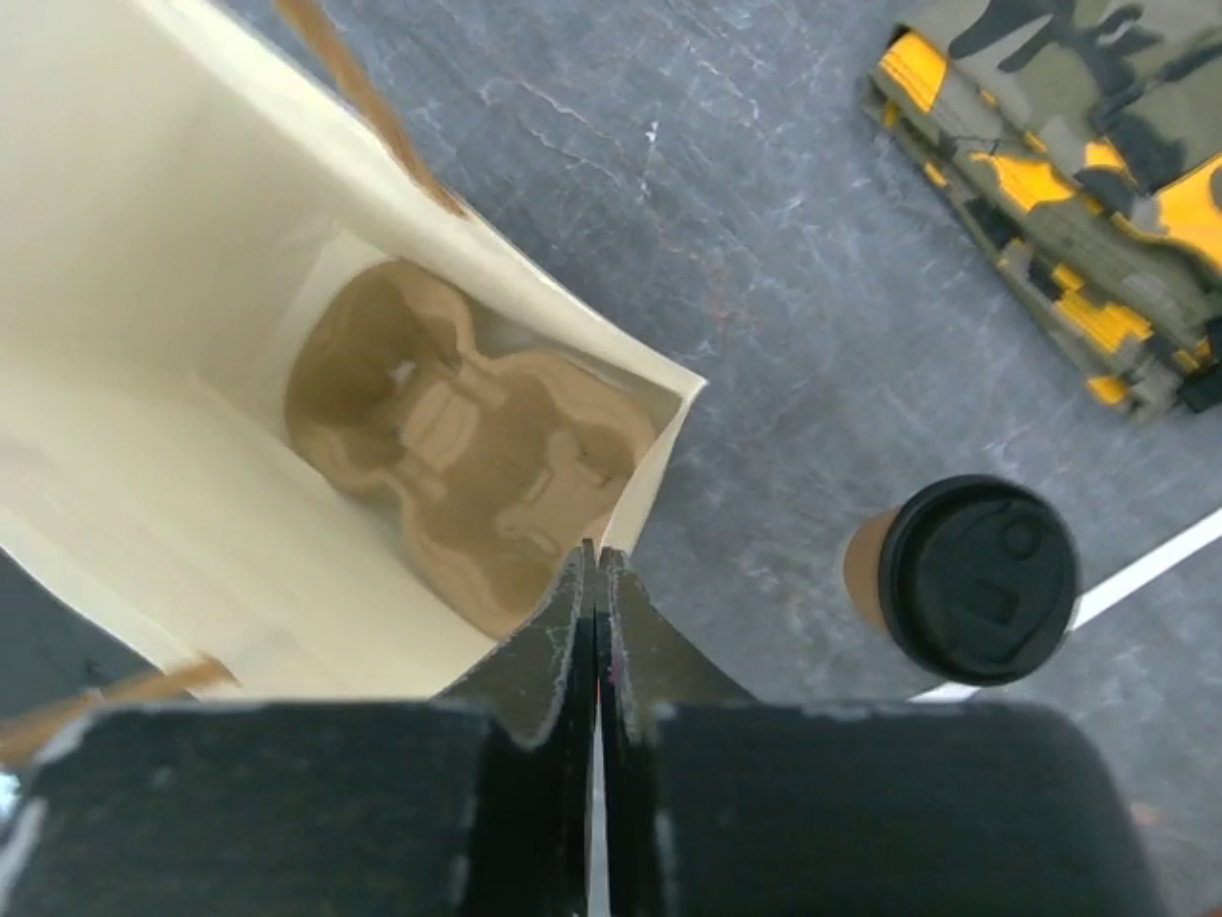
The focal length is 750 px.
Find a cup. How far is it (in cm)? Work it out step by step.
Position in the image: (965, 572)
Edges: (884, 631), (1068, 530)
Apparent size = √((1068 - 884)² + (631 - 530)²) = 210 px
Real size ≈ 8.6 cm
Distance from the camera = focal length · real size / apparent size = 750 · 8.6 / 210 = 30.7 cm
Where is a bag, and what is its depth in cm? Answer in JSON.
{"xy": [1058, 115], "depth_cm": 39.6}
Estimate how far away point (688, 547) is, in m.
0.407
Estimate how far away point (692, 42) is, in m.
0.437
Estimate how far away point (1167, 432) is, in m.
0.428
